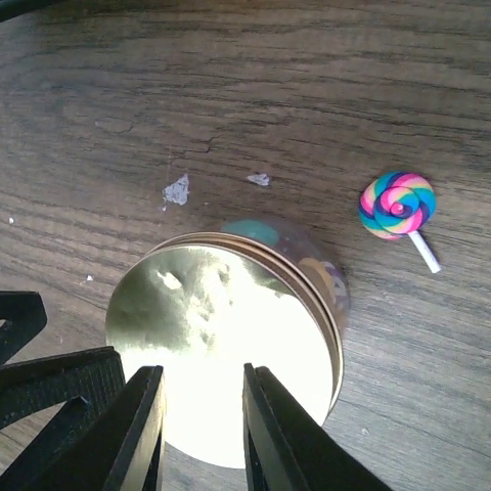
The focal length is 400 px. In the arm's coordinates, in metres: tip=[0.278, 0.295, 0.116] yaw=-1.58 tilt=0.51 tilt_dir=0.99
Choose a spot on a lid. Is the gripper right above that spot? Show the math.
Lid: pixel (199, 311)
Going straight down, the gripper lands at: (248, 339)
Gap right in the picture: about -0.016 m
Gap up in the picture: about 0.007 m
Picture right, in the arm's axes = (cos(yaw), sin(yaw)) = (cos(-1.58), sin(-1.58)) = (-0.009, -1.000)
Picture up, in the arm's axes = (-sin(yaw), cos(yaw)) = (1.000, -0.009)
Move = gap right * picture right + gap up * picture up = -0.016 * (-0.009, -1.000) + 0.007 * (1.000, -0.009) = (0.007, 0.016) m
Target = tip + move = (0.278, 0.295) + (0.007, 0.016) = (0.285, 0.311) m
Distance to move = sqrt(0.007^2 + 0.016^2) = 0.017 m
Lined up (within 0.02 m)? 0.017 < 0.02, so yes
